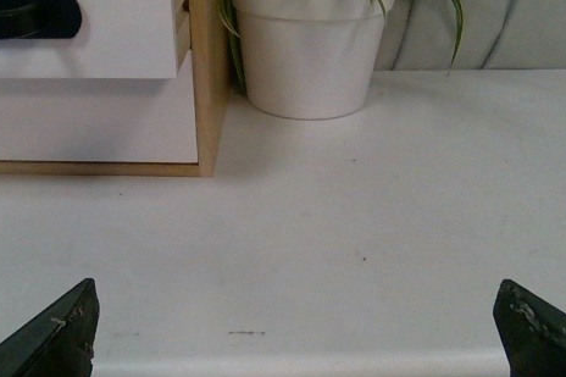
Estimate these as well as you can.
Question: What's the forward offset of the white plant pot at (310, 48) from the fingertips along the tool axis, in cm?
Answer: Still 41.0 cm.

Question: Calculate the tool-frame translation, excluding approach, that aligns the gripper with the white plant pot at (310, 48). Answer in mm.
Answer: You'd move 54 mm to the right and 58 mm down.

